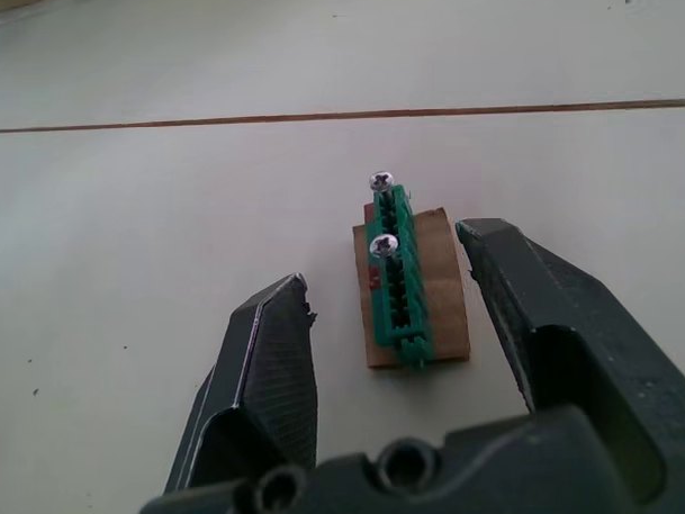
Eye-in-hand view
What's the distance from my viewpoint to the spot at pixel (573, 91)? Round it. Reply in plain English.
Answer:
I'd say 5 inches.
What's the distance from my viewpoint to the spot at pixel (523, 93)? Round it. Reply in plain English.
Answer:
I'd say 5 inches.
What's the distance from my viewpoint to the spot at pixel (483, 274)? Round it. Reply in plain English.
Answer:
I'd say 3 inches.
